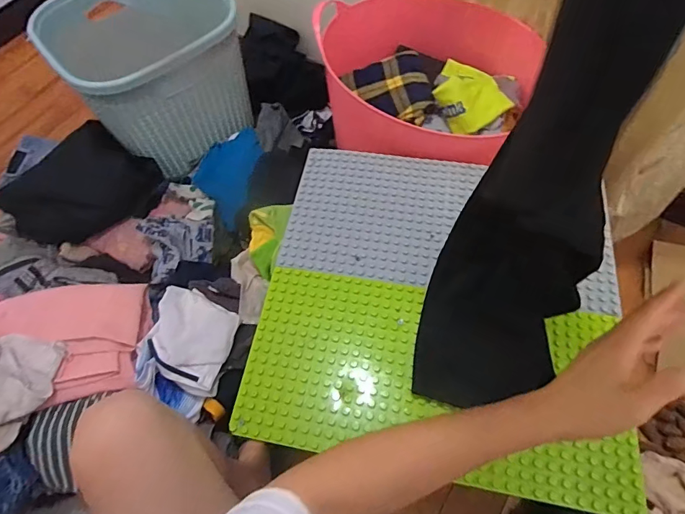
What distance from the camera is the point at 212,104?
102.8cm

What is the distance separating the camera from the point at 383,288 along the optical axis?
2.190ft

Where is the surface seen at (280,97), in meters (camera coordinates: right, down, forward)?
(-0.182, -0.466, 1.269)

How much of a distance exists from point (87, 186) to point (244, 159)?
394 millimetres

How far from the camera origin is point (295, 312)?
652 millimetres

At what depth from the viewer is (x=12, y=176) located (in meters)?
0.987

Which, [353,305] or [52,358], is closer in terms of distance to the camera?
[353,305]

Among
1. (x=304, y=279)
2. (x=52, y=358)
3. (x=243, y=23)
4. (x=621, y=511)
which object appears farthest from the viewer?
(x=243, y=23)

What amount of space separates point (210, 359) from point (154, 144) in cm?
54.5

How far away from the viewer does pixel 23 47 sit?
145.7 centimetres

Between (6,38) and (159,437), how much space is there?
5.769ft

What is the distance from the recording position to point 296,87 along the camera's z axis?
1267 mm

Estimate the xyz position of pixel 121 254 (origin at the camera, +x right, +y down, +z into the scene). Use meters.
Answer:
(-0.495, -0.005, 0.955)

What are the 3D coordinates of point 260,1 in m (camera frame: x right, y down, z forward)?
(-0.223, -0.691, 1.171)

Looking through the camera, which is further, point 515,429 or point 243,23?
point 243,23

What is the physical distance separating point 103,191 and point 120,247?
0.591ft

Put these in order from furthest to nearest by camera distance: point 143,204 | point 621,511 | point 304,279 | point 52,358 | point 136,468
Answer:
point 143,204 > point 52,358 > point 304,279 > point 621,511 > point 136,468

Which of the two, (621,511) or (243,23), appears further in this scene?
(243,23)

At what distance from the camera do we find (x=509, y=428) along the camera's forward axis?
0.380 m

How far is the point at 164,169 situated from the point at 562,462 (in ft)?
3.313

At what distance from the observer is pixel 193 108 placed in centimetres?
100.2

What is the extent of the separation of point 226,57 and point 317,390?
0.787 metres

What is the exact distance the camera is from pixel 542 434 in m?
0.368
